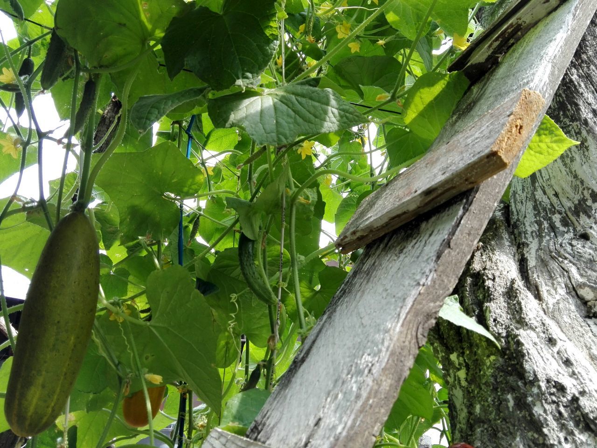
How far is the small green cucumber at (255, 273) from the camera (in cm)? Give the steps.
Endpoints: (241, 232), (268, 305)
Actual size: about 10.4 cm
Size in the image = sqrt((268 - 241)^2 + (305 - 232)^2) = 78 px
Focal length: about 500 px
Distance from the camera = focal length * actual size / size in the image = 500 * 10.4 / 78 = 66.7 cm
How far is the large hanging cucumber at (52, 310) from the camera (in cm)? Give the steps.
Endpoints: (79, 211), (31, 436)
Actual size: about 22.1 cm
Size in the image = sqrt((79 - 31)^2 + (436 - 211)^2) = 230 px
Distance from the camera = focal length * actual size / size in the image = 500 * 22.1 / 230 = 48.0 cm
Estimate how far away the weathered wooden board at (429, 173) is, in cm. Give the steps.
Endpoints: (335, 245), (545, 102)
Actual size: about 18.0 cm
Size in the image = sqrt((545 - 335)^2 + (245 - 102)^2) = 254 px
Distance from the camera = focal length * actual size / size in the image = 500 * 18.0 / 254 = 35.4 cm
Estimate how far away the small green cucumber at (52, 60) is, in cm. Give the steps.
Endpoints: (59, 36), (45, 90)
Actual size: about 6.6 cm
Size in the image = sqrt((59 - 45)^2 + (90 - 36)^2) = 56 px
Distance from the camera = focal length * actual size / size in the image = 500 * 6.6 / 56 = 58.9 cm
